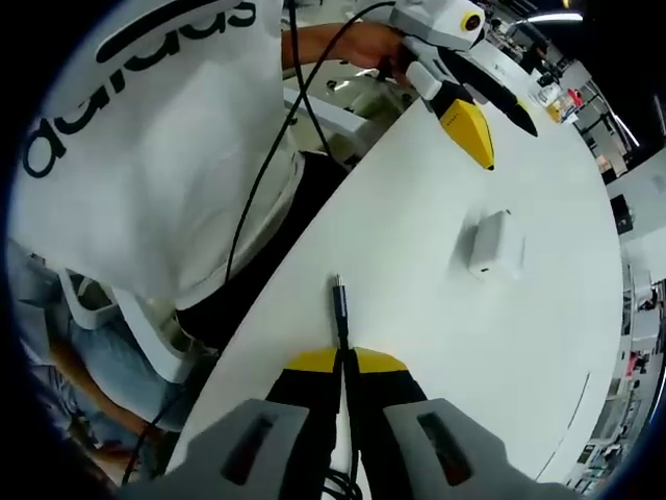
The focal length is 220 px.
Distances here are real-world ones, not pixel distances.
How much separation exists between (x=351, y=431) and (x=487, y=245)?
6.31 inches

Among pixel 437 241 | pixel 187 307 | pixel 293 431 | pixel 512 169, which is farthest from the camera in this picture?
pixel 187 307

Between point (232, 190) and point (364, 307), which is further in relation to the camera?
point (232, 190)

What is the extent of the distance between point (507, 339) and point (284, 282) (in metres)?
0.20

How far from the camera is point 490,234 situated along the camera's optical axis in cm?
14.0

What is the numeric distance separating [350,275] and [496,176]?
210 mm

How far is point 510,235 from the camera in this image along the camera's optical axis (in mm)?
129

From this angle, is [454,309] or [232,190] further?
[232,190]

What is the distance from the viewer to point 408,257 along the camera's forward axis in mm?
151

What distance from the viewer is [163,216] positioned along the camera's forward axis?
0.564 ft

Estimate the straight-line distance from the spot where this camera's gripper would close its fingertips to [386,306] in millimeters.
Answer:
29

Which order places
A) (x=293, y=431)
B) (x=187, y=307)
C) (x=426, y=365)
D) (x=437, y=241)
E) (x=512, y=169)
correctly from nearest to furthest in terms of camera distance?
(x=293, y=431)
(x=426, y=365)
(x=437, y=241)
(x=512, y=169)
(x=187, y=307)

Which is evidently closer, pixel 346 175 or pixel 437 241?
pixel 437 241

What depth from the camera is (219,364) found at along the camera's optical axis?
11.1 centimetres

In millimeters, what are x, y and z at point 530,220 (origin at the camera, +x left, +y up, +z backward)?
(-230, 41, -197)

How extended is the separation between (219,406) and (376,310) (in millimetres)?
128

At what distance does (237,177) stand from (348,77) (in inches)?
59.15

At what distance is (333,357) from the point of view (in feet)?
0.32

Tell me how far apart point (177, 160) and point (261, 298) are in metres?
0.16

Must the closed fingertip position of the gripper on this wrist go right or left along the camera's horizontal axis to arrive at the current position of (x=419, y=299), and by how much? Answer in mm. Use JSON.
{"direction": "right", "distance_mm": 41}

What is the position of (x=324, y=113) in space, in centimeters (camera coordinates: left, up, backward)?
(4.2, 28.8, -38.3)

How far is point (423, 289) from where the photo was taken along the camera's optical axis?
0.15 m

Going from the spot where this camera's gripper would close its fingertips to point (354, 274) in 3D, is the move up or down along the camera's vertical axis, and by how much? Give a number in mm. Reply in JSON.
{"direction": "up", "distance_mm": 42}

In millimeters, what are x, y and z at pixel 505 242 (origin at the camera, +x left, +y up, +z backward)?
(-116, 8, -127)

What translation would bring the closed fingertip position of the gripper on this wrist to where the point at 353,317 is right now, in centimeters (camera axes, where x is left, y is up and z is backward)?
(0.6, 1.5, -0.6)

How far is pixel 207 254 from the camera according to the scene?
0.26m

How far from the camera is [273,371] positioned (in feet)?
0.38
